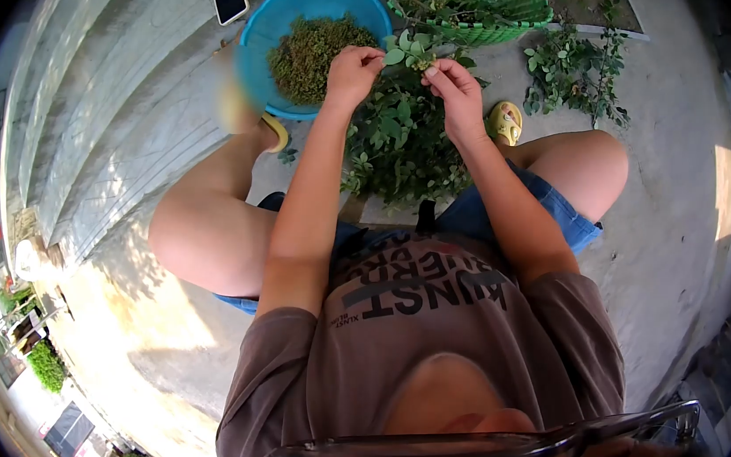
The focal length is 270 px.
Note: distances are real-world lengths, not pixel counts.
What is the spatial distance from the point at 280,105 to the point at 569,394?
71.8 cm

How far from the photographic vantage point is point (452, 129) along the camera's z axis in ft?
1.12

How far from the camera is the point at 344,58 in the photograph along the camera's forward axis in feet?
1.04

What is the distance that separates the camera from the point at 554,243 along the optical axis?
0.29 meters

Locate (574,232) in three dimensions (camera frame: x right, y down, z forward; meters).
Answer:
(0.308, 0.004, 0.314)

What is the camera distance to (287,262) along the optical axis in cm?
30.7

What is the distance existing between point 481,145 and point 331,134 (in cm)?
19.3

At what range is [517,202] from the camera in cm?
31.5

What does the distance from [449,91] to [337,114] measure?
0.481 feet

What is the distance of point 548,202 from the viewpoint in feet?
1.09

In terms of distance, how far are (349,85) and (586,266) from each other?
3.828 feet

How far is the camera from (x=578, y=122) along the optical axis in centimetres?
66.4

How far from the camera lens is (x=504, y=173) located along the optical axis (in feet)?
1.05

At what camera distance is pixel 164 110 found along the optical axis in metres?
0.67

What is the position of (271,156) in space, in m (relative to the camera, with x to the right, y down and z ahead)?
(-0.297, -0.229, 0.808)

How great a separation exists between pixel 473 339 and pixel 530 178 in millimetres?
290

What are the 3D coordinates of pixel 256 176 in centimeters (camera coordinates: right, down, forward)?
(-37.8, -18.1, 88.5)
